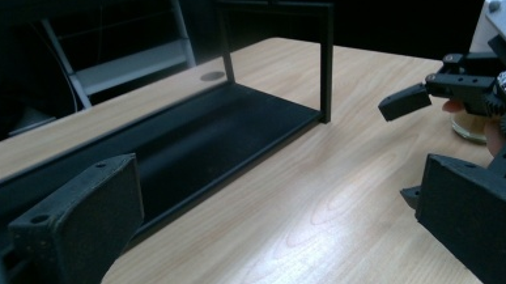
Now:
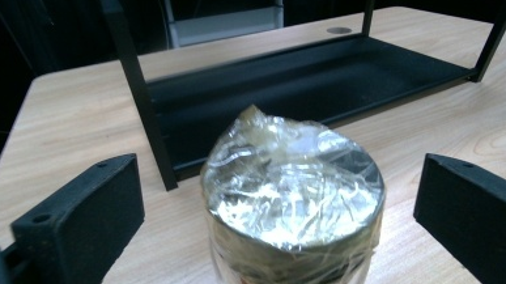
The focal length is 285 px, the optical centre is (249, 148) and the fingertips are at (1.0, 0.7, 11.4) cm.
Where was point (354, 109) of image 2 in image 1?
[198, 190]
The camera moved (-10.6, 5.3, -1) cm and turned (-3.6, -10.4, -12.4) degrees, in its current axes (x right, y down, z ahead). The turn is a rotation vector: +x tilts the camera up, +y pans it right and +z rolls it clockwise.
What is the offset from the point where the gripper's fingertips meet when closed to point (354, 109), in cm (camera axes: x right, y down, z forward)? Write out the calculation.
Match in image 1: (198, 190)
Lens distortion: small
Corrected for the turn = (198, 190) rotated by (3.6, 10.4, 12.4) degrees = (244, 165)
Parallax in x = 244 − 354 = -110 px
Pixels from centre = 244 − 249 = -5 px
Depth = (focal length × move right − pixels from centre × move ahead) ÷ parallax = (285 × (-10.6) − (-5) × (-1)) ÷ (-110) = (-3021 − 5) ÷ (-110) = -3026 ÷ (-110) = 27.5 cm
Right of the camera = (x − centre x) × depth ÷ focal length = (354 − 249) × 27.5 ÷ 285 = 10.1 cm
Down from the camera = (y − centre y) × depth ÷ focal length = (109 − 148) × 27.5 ÷ 285 = -3.8 cm
From the fingertips = (right, down, depth) − fingertips = (10.1, -3.8, 27.5) − (1.0, 0.7, 11.4) = (9.1, -4.5, 16.1) cm
If I closed now, would that point be between the fingertips? no
